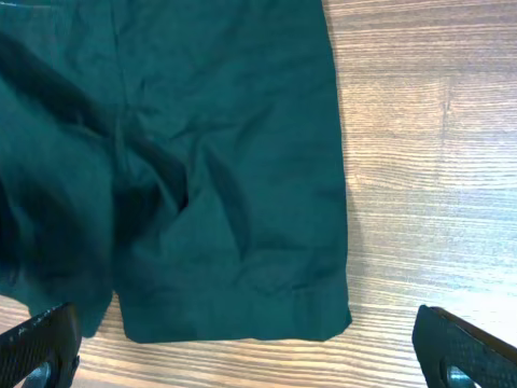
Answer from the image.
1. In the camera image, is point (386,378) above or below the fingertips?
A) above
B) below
B
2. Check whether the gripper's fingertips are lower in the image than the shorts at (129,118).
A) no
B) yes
B
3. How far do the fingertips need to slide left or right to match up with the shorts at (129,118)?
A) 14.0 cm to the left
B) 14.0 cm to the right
A
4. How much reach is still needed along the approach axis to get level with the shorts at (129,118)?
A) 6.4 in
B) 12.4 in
B
